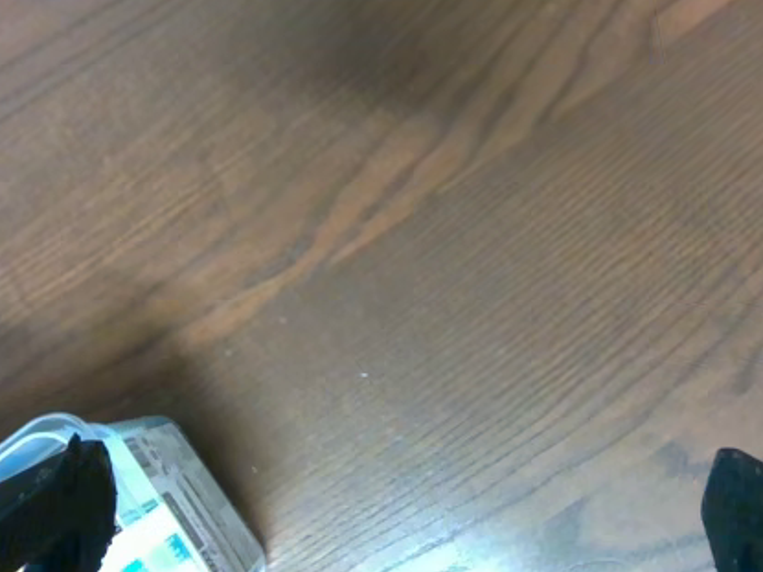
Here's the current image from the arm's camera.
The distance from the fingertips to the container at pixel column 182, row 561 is 23 centimetres.
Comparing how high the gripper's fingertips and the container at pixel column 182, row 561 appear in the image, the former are higher.
